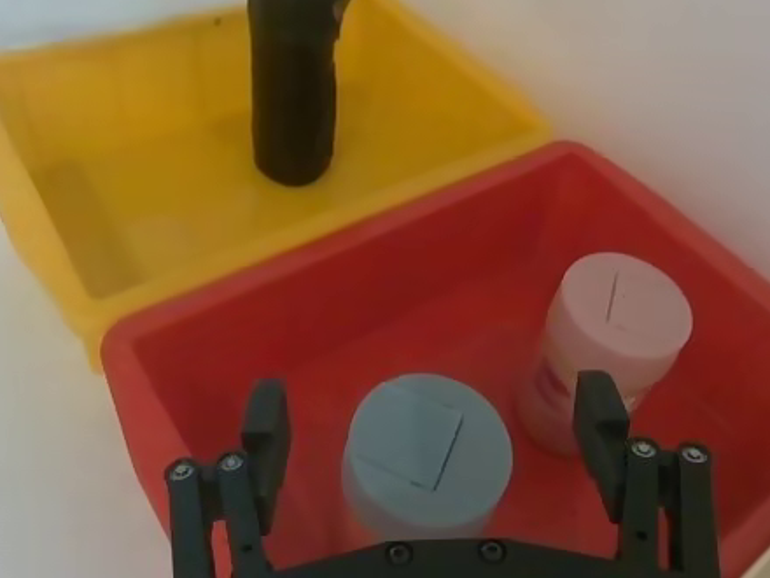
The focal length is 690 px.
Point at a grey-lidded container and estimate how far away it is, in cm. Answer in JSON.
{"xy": [427, 451], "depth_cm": 20.5}
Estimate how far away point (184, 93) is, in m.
0.414
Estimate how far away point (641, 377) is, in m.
0.251
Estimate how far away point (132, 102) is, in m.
0.400
